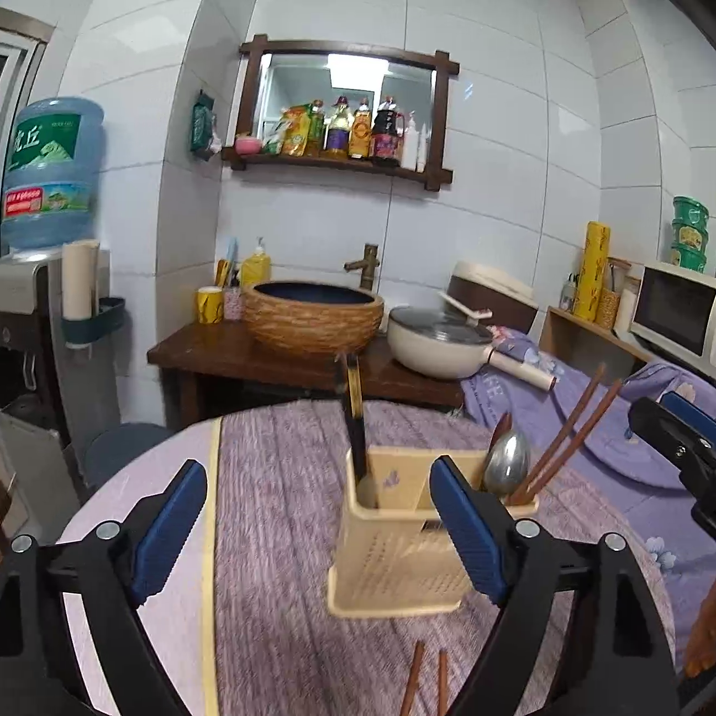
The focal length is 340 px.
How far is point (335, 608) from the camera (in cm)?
25.7
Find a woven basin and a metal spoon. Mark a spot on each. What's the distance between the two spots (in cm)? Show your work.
Woven basin: pixel (303, 318), depth ≈ 75.9 cm
Metal spoon: pixel (508, 457), depth ≈ 22.6 cm
Difference across the image ≈ 25.8 cm
Depth difference = 75.9 − 22.6 = 53.3 cm
Distance = √(difference across the image² + depth difference²) = √(25.8² + 53.3²) = 59.2 cm
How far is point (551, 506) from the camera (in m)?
0.390
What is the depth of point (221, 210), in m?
1.076
